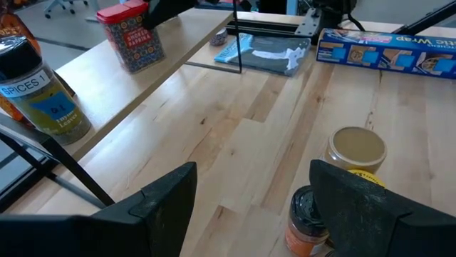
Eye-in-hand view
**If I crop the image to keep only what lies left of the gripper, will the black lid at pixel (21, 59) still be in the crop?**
yes

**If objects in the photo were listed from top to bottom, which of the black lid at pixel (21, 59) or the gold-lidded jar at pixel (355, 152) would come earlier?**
the black lid

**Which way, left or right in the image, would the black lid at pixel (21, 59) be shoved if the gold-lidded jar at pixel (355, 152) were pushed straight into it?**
left

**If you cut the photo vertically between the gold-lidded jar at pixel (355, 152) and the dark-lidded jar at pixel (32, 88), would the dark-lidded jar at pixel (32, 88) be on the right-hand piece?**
no

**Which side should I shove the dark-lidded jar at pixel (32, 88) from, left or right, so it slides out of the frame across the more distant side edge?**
left

